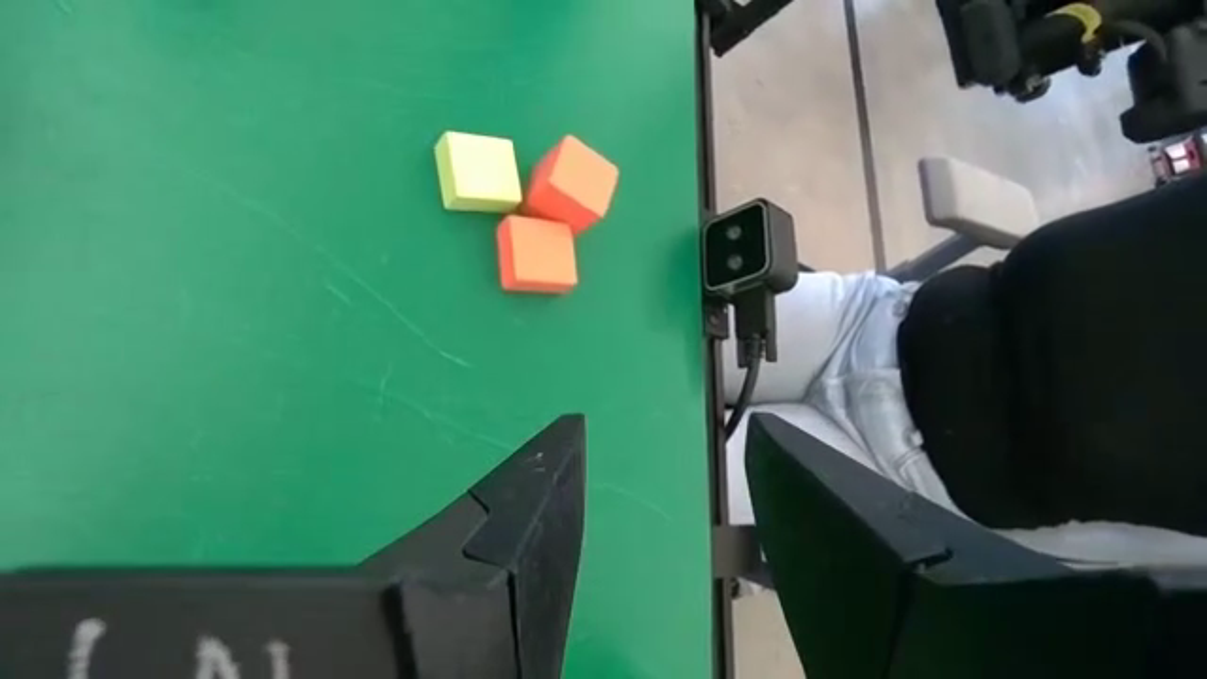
The estimated width of the block @ (476, 159) is 3.2 cm.
As far as I can tell, the block @ (476, 159) is 25.0 cm from the camera.
